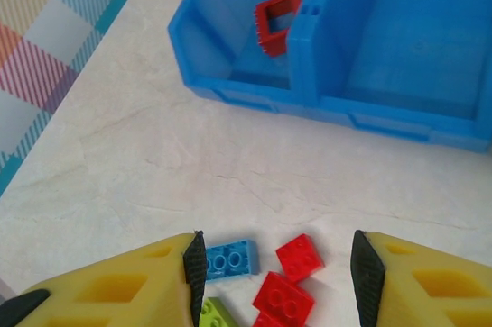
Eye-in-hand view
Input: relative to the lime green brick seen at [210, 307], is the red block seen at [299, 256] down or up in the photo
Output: up
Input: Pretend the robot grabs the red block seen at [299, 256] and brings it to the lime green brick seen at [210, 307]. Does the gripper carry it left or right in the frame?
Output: left
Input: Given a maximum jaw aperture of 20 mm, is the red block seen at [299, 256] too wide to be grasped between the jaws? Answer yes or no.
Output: Yes
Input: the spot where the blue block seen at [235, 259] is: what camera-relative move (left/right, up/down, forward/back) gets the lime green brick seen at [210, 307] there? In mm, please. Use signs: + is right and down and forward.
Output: (21, -38, 14)
